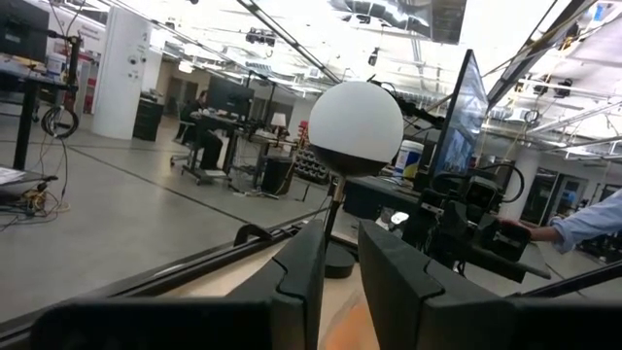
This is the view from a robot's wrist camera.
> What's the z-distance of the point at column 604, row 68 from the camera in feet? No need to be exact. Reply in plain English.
The camera is 12 feet from the point at column 604, row 68.
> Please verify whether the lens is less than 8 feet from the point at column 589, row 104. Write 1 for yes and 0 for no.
0
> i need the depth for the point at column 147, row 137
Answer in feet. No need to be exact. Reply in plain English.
Close to 16 feet.
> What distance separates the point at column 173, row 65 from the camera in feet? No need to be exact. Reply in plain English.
That's 17 feet.
